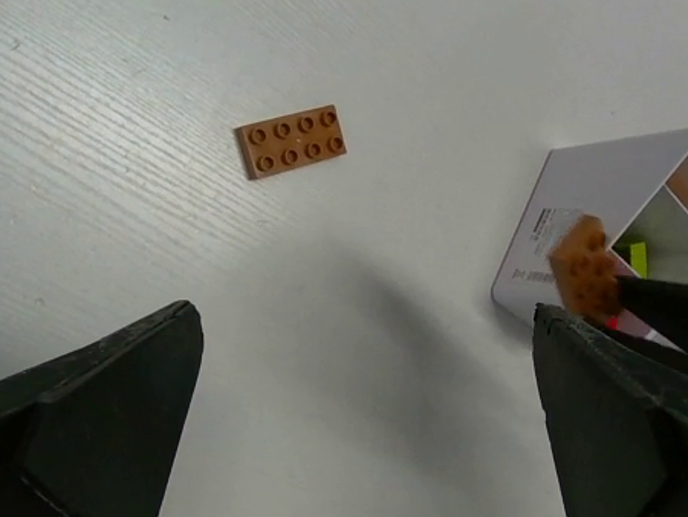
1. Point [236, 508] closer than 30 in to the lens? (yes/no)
Yes
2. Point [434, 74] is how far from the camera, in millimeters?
423 mm
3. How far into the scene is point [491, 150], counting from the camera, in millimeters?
454 mm
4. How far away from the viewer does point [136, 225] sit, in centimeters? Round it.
33 cm
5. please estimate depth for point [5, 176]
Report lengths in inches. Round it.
12 in
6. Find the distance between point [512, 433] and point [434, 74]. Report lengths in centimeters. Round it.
29 cm
